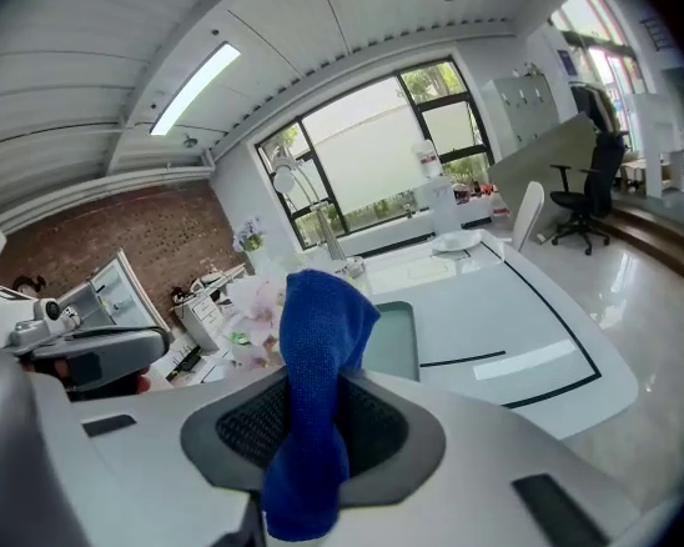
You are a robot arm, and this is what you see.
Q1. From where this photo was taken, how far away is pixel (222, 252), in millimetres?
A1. 3117 mm.

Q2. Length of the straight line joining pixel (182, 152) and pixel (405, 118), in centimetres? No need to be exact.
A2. 365 cm.

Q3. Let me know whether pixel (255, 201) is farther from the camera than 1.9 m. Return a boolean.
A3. True

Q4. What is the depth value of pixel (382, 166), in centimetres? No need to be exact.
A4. 283 cm.

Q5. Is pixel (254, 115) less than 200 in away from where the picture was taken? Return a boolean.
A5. True

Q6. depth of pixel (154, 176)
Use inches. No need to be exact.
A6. 72 in.

